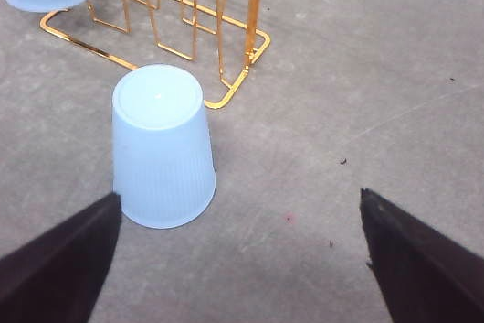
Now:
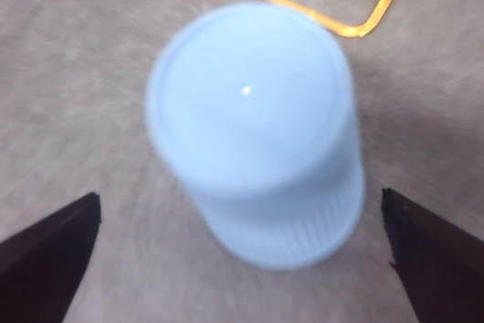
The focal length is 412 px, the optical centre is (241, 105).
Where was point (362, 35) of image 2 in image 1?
[219, 107]
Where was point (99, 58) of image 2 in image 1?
[46, 112]
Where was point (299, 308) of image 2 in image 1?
[174, 251]
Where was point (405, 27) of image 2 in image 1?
[242, 104]
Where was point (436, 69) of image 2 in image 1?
[257, 126]
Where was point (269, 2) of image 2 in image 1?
hidden
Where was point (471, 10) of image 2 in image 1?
[276, 98]
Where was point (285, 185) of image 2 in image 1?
[171, 130]
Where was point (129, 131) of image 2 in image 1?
[66, 156]
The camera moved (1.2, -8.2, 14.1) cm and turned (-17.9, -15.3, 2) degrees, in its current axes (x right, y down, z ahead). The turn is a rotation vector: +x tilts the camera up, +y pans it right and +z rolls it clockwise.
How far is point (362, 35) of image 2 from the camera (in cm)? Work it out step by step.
In image 1: (219, 107)
Lens distortion: small
Corrected for the turn = (219, 107) rotated by (17.9, 15.3, -2) degrees = (331, -29)
Disparity in y = -29 − 35 = -64 px
Pixels from centre = -29 − 105 = -134 px
Depth = (focal length × move down − pixels from centre × move ahead) / disparity = (412 × (-8.2) − (-134) × 14.1) / (-64) = (-3378.4 − (-1889.4)) / (-64) = -1489 / (-64) = 23.3 cm
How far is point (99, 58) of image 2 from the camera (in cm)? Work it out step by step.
In image 1: (46, 112)
Lens distortion: small
Corrected for the turn = (46, 112) rotated by (17.9, 15.3, -2) degrees = (162, -11)
Disparity in y = -11 − 58 = -69 px
Pixels from centre = -11 − 105 = -116 px
Depth = (focal length × move down − pixels from centre × move ahead) / disparity = (412 × (-8.2) − (-116) × 14.1) / (-69) = (-3378.4 − (-1635.6)) / (-69) = -1742.8 / (-69) = 25.3 cm
